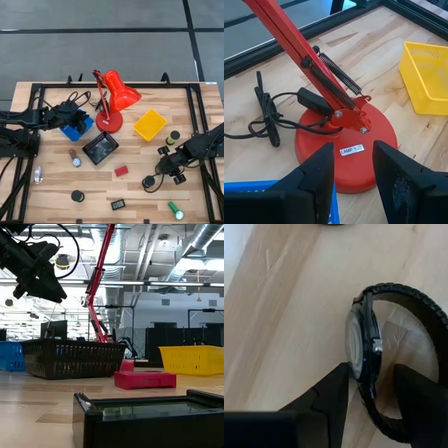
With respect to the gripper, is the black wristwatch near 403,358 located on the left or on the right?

To center on the black wristwatch near 403,358, the arm must translate right.

